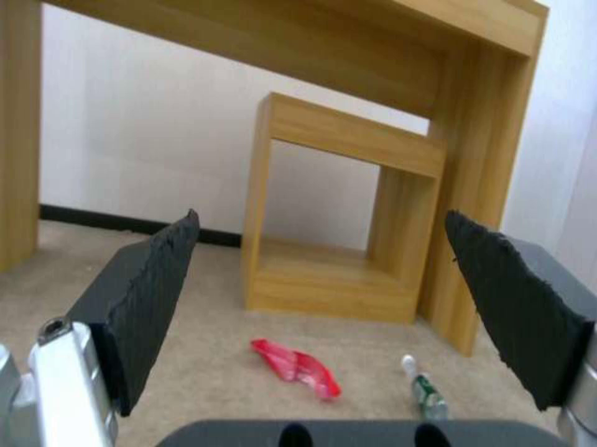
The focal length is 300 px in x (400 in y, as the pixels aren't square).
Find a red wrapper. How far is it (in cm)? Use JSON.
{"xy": [296, 367], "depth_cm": 66.6}
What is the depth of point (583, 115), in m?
1.682
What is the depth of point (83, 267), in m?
0.909
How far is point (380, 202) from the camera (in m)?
1.307
